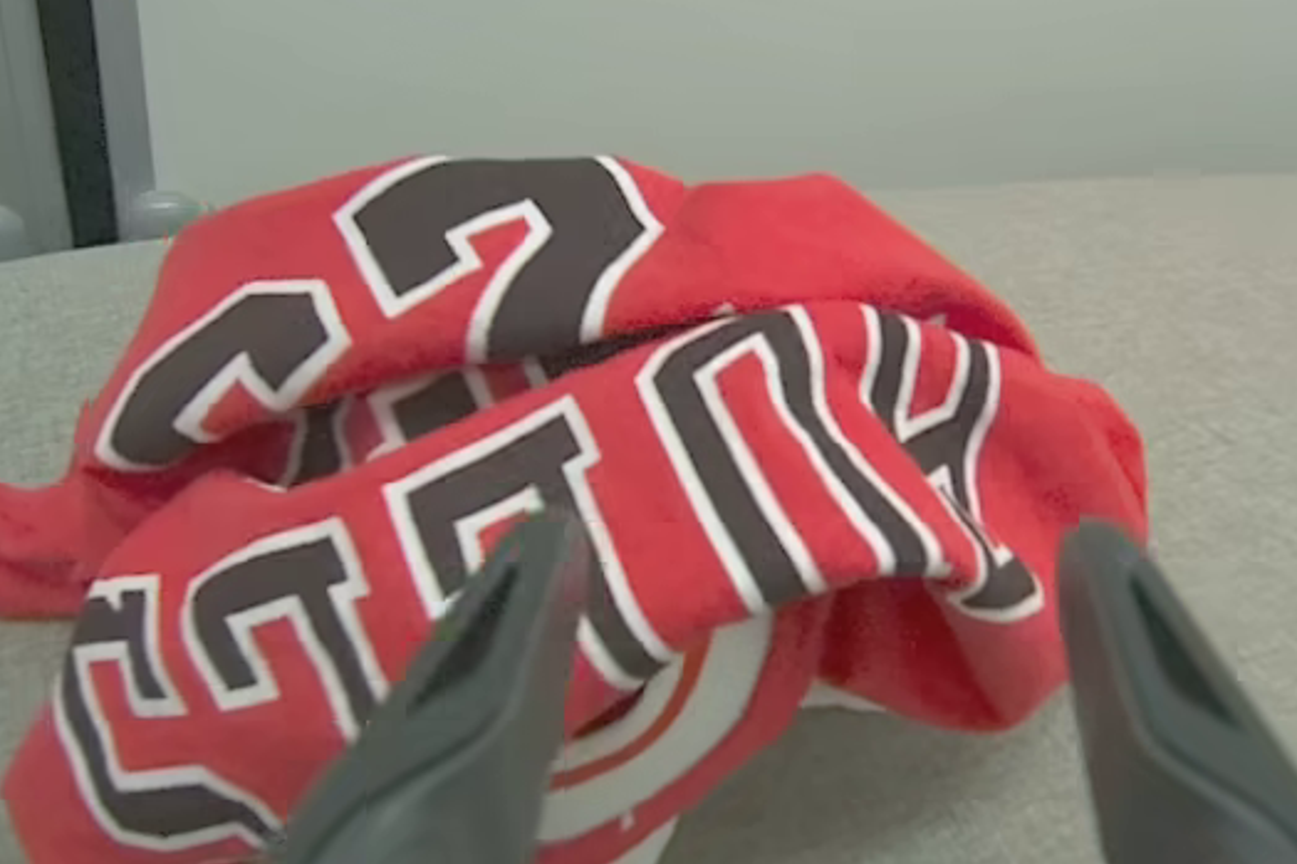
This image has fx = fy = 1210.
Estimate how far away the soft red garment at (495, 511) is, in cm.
17.1
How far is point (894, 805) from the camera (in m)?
0.216
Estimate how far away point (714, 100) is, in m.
0.751
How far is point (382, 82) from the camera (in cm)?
63.9
